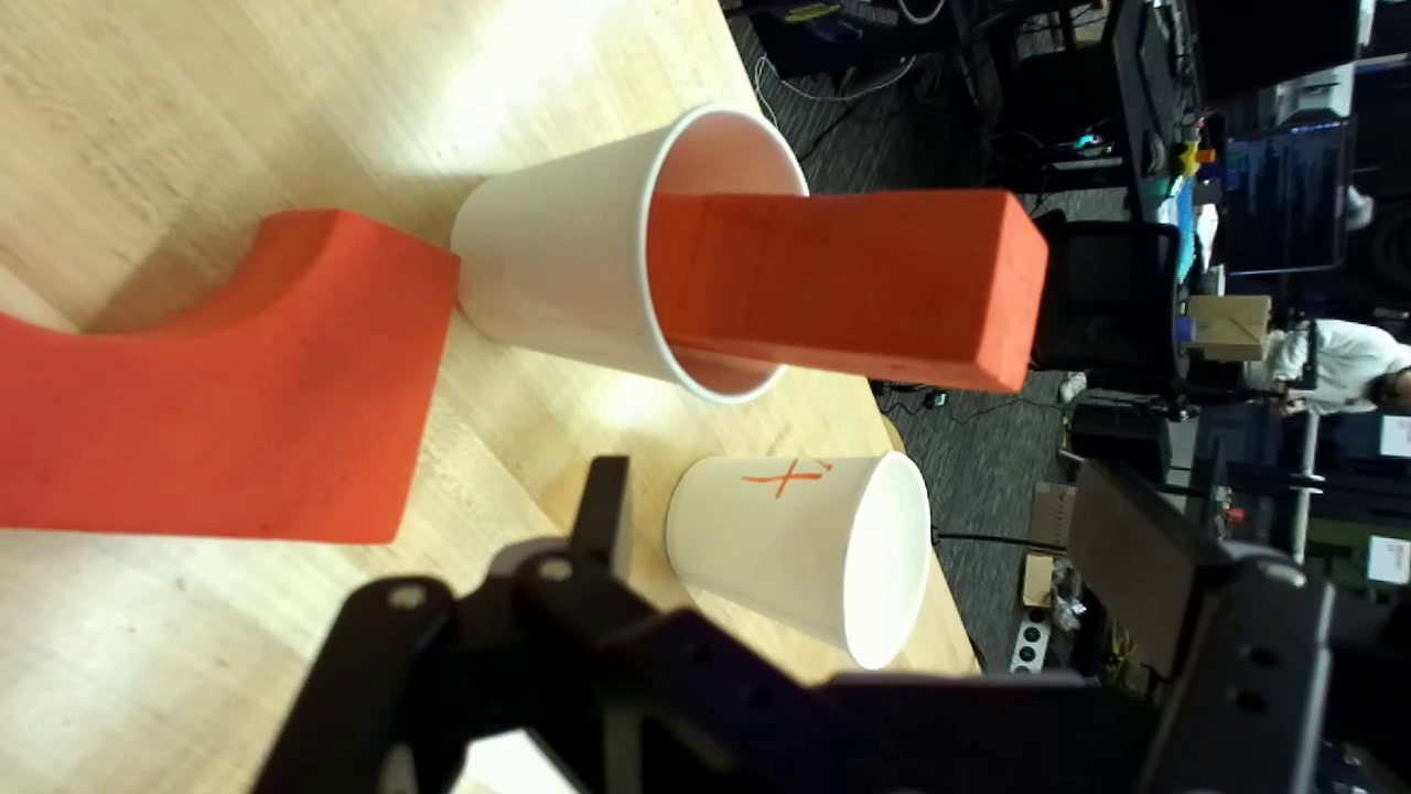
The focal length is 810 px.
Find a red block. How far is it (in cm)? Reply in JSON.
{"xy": [861, 280], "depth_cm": 17.9}
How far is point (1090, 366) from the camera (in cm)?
262.1
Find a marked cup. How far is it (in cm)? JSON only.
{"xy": [767, 556], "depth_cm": 30.7}
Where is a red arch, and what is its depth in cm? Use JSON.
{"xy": [254, 408], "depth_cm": 17.1}
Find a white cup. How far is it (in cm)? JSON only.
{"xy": [552, 247], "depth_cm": 21.2}
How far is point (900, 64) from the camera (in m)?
2.73
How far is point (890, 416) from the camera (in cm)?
352.6
